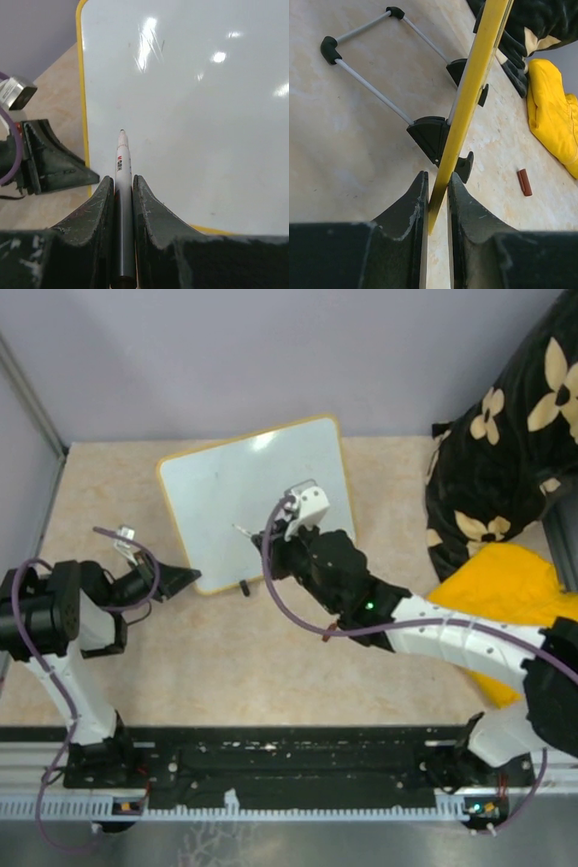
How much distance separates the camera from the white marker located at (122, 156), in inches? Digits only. 6.2
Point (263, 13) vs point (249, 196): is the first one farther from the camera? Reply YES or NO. NO.
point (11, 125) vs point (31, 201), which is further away point (31, 201)
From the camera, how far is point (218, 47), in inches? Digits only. 10.3
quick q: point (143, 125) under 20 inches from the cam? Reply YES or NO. YES.
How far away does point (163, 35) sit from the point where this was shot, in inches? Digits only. 10.8
